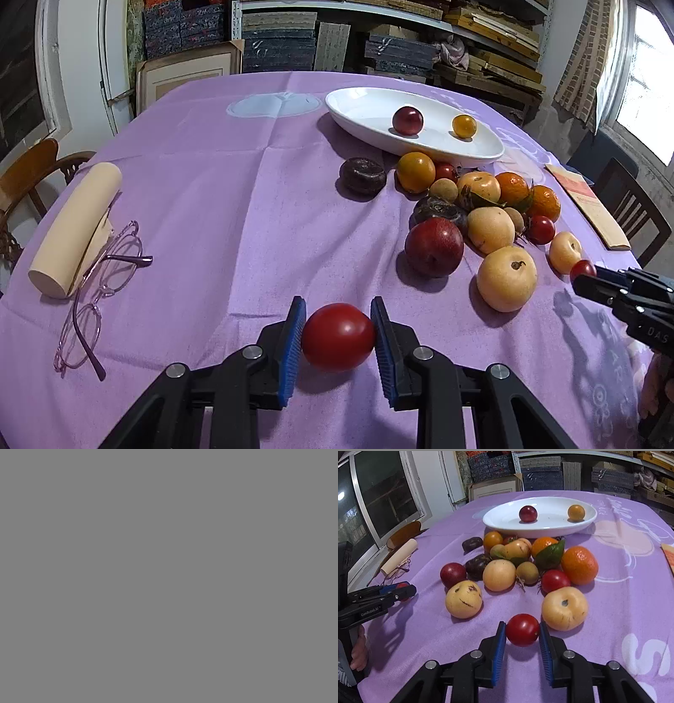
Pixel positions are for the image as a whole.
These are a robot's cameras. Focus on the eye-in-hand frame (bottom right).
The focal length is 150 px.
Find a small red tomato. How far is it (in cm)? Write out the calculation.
Pixel: (522, 629)
Opposite edges: (522, 613), (522, 647)
Apparent size = 647 − 613 = 34 px
Actual size ≈ 2.6 cm
Depth = focal length × actual size / apparent size = 150 × 2.6 / 34 = 11.5 cm
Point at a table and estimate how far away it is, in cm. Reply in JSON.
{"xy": [609, 599], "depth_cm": 15.6}
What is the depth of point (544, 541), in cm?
18.5
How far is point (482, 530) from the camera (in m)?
0.35
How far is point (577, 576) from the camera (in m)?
0.16
